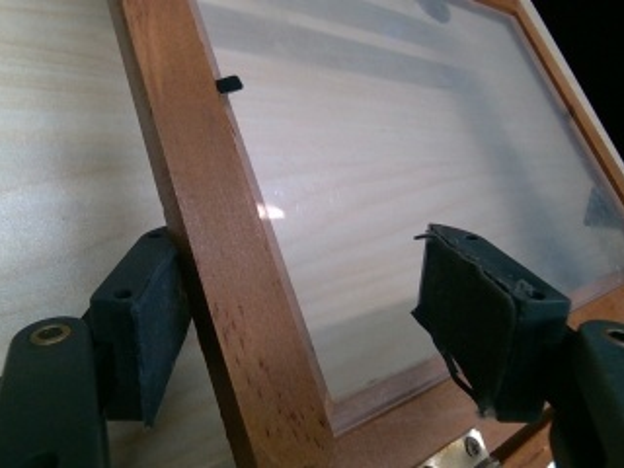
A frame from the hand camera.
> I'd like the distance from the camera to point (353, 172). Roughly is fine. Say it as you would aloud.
one hundred ninety-one millimetres
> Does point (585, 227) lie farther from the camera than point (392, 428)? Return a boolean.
true
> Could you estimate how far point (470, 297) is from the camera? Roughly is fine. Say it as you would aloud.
eighty-four millimetres
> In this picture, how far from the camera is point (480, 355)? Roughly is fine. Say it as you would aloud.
eighty-one millimetres
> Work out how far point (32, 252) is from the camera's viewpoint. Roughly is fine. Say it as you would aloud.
one hundred one millimetres
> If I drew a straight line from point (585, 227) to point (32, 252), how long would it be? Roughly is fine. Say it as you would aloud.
three hundred forty-seven millimetres
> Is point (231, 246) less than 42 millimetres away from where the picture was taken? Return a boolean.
false
